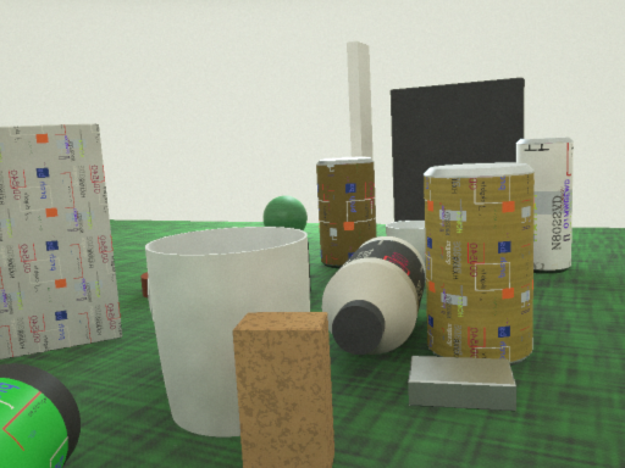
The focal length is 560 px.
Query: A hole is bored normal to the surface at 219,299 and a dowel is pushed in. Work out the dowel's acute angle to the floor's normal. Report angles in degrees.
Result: approx. 89°
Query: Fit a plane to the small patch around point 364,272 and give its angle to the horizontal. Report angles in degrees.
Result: approx. 34°
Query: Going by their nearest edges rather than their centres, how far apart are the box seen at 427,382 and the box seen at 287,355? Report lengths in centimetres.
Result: approx. 6.0 cm
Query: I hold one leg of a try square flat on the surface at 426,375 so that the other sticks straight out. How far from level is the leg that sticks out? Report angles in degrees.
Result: approx. 88°
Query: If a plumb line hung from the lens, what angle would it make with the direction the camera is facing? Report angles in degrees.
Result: approx. 81°
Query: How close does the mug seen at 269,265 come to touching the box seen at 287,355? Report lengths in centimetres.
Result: approx. 1.2 cm
